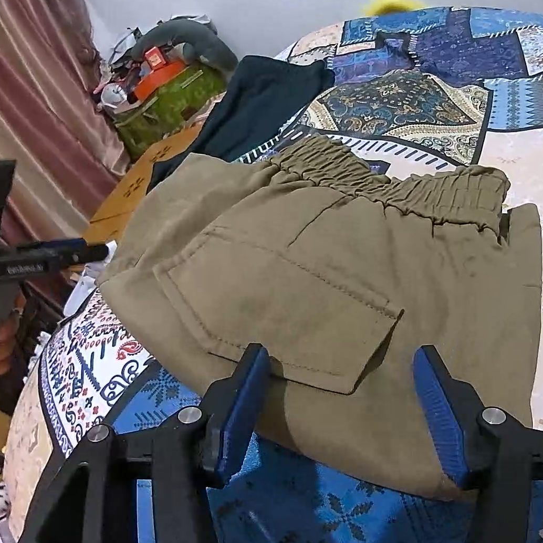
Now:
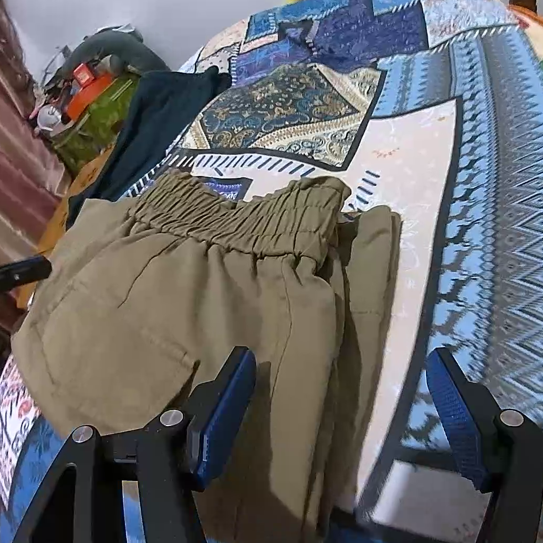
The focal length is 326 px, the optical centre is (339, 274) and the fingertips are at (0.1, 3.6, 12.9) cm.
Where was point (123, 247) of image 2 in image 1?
[276, 195]
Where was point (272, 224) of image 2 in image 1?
[446, 198]
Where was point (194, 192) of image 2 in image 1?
[346, 158]
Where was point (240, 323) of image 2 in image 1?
[437, 274]
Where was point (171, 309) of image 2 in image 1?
[359, 258]
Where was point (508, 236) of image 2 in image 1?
out of view
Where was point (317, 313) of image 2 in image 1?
[512, 274]
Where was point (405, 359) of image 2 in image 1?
out of view
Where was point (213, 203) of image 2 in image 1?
[367, 174]
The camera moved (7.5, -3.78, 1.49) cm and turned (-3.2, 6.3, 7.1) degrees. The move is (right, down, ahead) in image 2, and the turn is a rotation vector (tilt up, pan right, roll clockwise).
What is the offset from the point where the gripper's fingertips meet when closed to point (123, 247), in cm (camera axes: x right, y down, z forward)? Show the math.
Match in image 1: (276, 195)
Lens distortion: too large to triangulate
Estimated depth ≈ 17.3 cm
Right of the camera ≈ -13.7 cm
Down from the camera ≈ -1.7 cm
From the fingertips = (right, down, depth) - fingertips = (-13.7, -1.7, 17.3) - (0.1, 3.6, 12.9) = (-13.8, -5.3, 4.4) cm
Is that point where the fingertips would close? no
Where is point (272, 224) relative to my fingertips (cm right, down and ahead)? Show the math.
Match in image 1: (446, 198)
Lens distortion: small
Without the rotation = (446, 198) rotated by (3.2, -6.3, -7.1) degrees = (398, 171)
Parallax in x = 398 - 272 = 126 px
Pixels from centre = 398 - 339 = 59 px
Depth = (focal length × move right - pixels from centre × move ahead) / parallax = (326 × 7.5 - 59 × 1.49) / 126 = (2445 - 87.91) / 126 = 2357.09 / 126 = 18.7 cm
Right of the camera ≈ -4.0 cm
Down from the camera ≈ -2.9 cm
From the fingertips = (right, down, depth) - fingertips = (-4.0, -2.9, 18.7) - (0.1, 3.6, 12.9) = (-4.1, -6.5, 5.8) cm
Is that point where the fingertips would close? no
